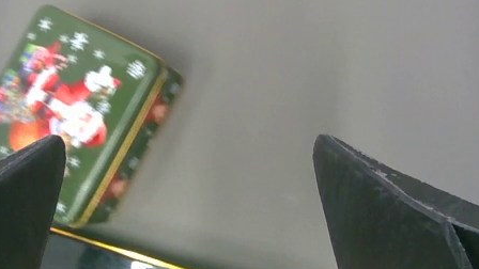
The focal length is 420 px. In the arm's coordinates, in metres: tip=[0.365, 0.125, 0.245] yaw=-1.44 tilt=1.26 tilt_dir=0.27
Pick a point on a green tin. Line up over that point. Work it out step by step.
Green tin: pixel (78, 83)
Going straight down, the gripper lands at: (297, 200)
Error right in the picture ≈ -0.181 m
Error up in the picture ≈ 0.104 m
Picture right, in the arm's axes = (cos(yaw), sin(yaw)) = (cos(-1.44), sin(-1.44)) = (0.130, -0.991)
Picture up, in the arm's axes = (-sin(yaw), cos(yaw)) = (0.991, 0.130)
Move = error right × picture right + error up × picture up = -0.181 × (0.130, -0.991) + 0.104 × (0.991, 0.130) = (0.080, 0.193) m
Target = tip + move = (0.365, 0.125) + (0.080, 0.193) = (0.445, 0.318) m
Distance to move = √(0.080² + 0.193²) = 0.209 m
Lined up to begin with (within 0.02 m)? 0.209 ≥ 0.02, so no
